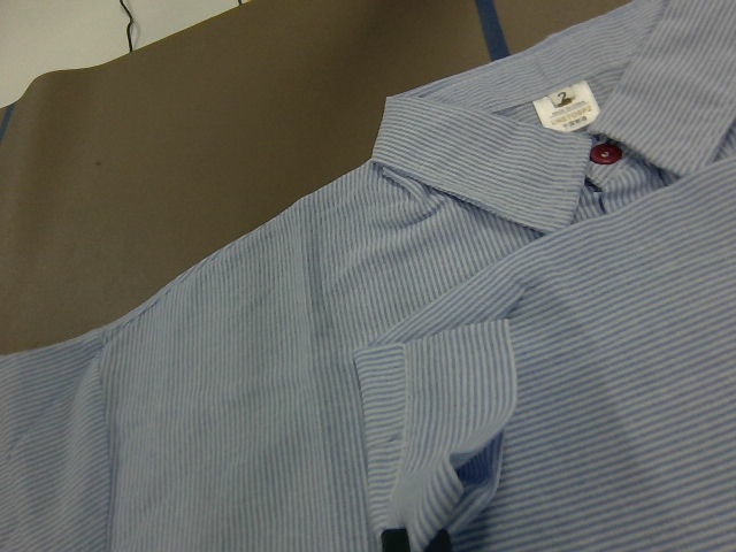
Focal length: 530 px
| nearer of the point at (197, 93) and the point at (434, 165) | the point at (434, 165) |
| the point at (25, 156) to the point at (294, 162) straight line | 0.244m |
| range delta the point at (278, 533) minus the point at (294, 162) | -0.095m |
